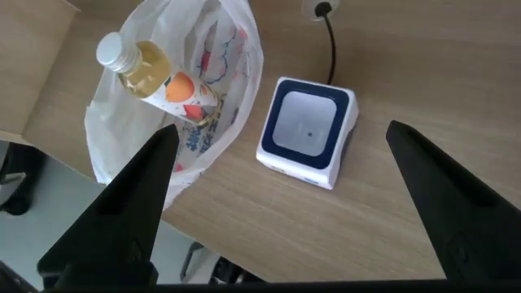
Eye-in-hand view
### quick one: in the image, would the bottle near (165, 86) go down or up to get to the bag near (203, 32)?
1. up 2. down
1. up

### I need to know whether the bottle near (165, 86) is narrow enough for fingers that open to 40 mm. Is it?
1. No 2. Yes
1. No

